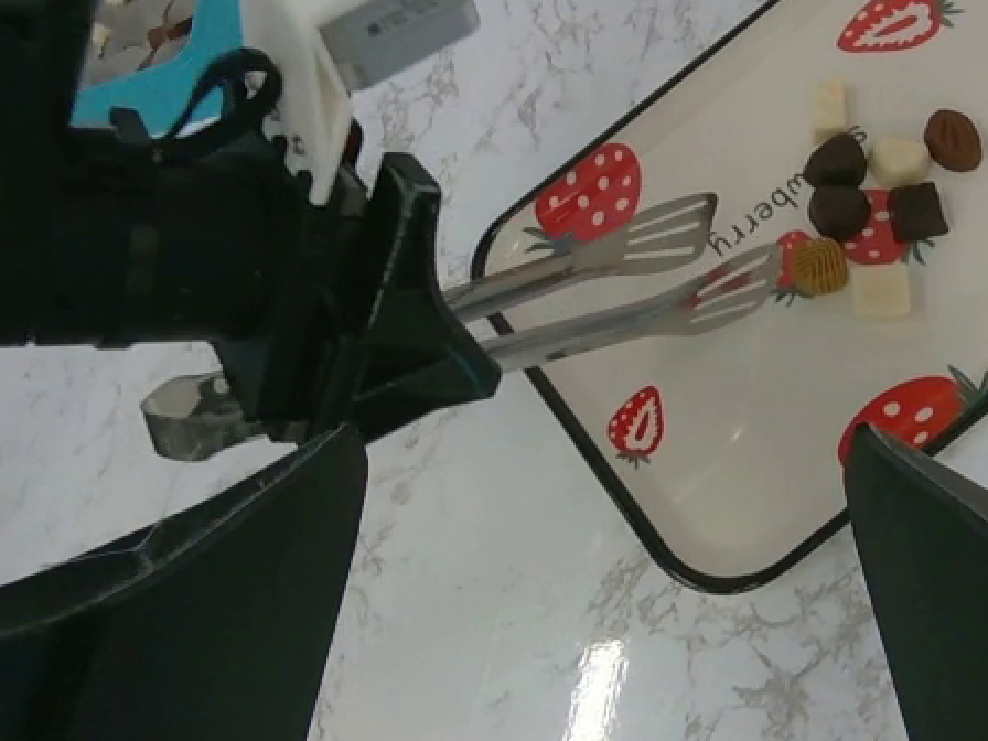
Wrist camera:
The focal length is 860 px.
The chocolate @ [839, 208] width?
About 31 millimetres
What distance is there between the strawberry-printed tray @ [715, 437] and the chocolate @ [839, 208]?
About 138 millimetres
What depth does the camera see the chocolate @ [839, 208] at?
About 456 millimetres
